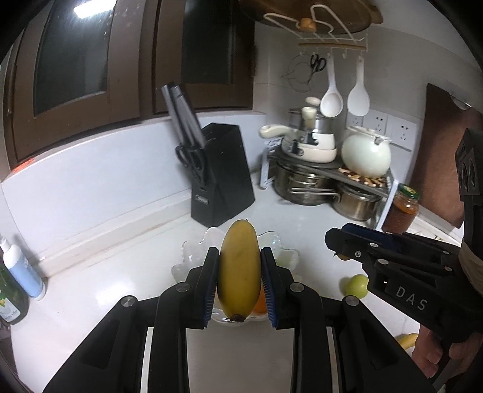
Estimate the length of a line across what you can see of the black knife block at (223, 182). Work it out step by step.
Physical size ≈ 23.3 cm
Opposite edges: (223, 124), (223, 223)
Apparent size = 223 - 124 = 99 px
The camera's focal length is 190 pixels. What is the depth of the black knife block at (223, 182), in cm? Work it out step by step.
Depth = focal length · physical size / apparent size = 190 · 23.3 / 99 = 44.7 cm
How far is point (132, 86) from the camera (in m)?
0.278
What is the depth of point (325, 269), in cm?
33.2
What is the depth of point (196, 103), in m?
0.453
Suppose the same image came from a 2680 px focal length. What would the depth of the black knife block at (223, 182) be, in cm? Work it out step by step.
Depth = focal length · physical size / apparent size = 2680 · 23.3 / 99 = 630.7 cm
